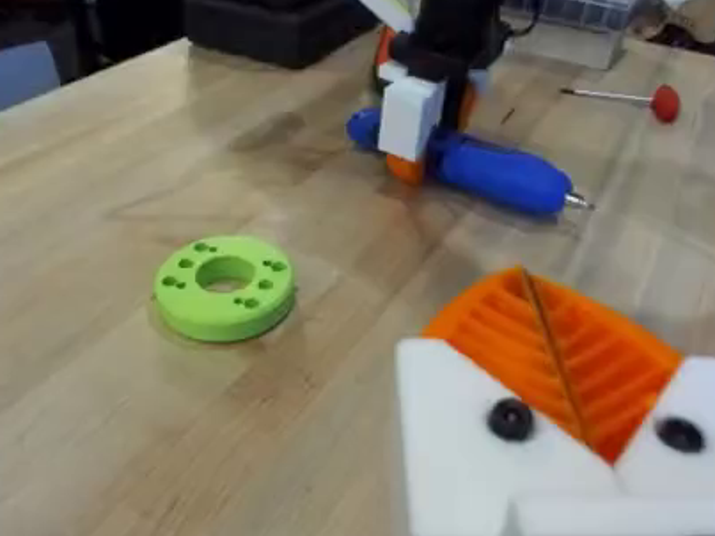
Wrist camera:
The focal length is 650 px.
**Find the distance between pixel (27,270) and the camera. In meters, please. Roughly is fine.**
about 0.45m

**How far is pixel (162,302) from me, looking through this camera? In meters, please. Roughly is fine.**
about 0.40m

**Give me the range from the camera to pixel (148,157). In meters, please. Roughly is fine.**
about 0.58m

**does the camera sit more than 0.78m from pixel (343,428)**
nope

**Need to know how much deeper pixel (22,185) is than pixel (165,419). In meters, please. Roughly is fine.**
about 0.18m

